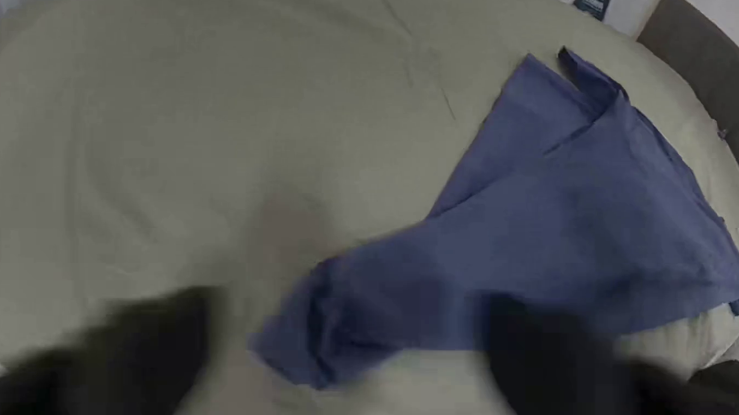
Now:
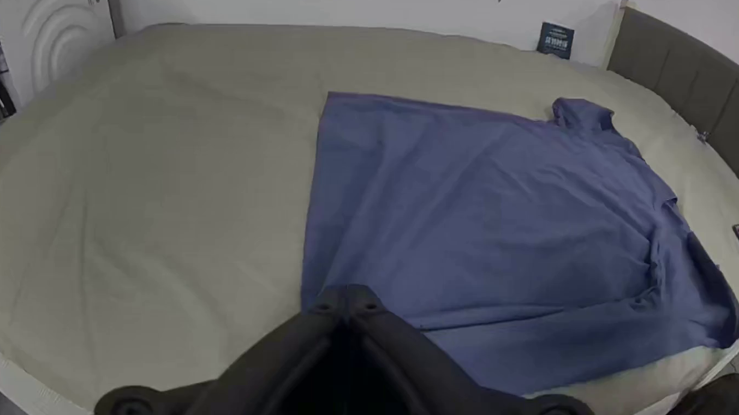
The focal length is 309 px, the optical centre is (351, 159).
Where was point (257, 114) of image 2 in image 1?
[311, 11]
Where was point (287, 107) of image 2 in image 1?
[347, 9]
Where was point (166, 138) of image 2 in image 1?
[191, 32]
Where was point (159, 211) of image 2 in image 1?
[188, 127]
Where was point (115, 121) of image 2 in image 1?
[118, 14]
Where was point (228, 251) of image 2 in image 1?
[307, 188]
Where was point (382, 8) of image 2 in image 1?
out of view
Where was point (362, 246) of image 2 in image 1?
[485, 190]
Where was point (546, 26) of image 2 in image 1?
out of view
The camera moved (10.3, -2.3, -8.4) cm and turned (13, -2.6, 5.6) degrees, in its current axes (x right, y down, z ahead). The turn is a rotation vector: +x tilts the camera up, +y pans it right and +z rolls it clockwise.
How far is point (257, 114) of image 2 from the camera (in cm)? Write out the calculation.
In image 1: (311, 11)
Lens distortion: too large to triangulate
Depth ≈ 47.3 cm
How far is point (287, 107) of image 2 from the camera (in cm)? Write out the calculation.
In image 1: (347, 9)
Lens distortion: too large to triangulate
Depth ≈ 49.6 cm
